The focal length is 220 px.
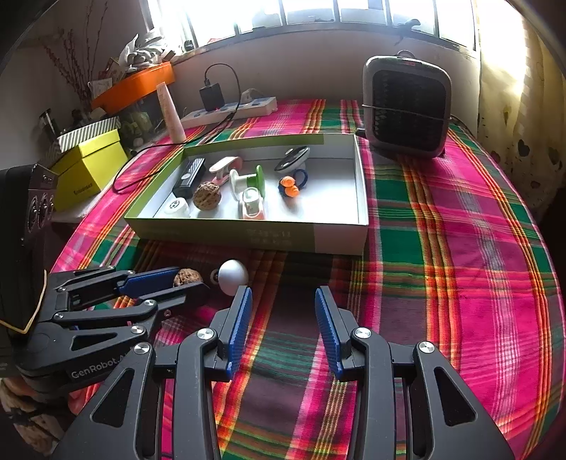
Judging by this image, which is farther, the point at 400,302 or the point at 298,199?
the point at 298,199

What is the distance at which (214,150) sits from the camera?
276 mm

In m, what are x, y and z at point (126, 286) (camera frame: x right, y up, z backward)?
(-0.115, -0.037, -0.129)

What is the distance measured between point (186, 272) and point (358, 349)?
0.13 meters

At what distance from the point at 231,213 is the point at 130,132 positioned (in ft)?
1.84

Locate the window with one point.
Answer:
(353, 13)

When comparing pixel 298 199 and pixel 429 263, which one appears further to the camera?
pixel 298 199

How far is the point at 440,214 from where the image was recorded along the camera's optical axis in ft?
0.57

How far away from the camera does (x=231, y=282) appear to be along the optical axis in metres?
0.14

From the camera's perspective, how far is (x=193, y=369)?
58 mm

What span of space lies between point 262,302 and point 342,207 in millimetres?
112

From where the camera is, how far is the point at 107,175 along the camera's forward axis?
37.6 cm

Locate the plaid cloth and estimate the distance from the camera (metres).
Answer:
[460, 247], 0.146 metres

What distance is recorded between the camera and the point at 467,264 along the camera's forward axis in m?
0.14

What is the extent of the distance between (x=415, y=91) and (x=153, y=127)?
645 mm

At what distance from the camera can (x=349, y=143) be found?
0.23 meters

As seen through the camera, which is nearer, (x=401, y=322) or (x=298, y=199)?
(x=401, y=322)

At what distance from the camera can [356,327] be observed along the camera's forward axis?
8.3cm

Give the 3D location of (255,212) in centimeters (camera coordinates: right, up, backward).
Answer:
(-2.2, 2.2, -18.8)
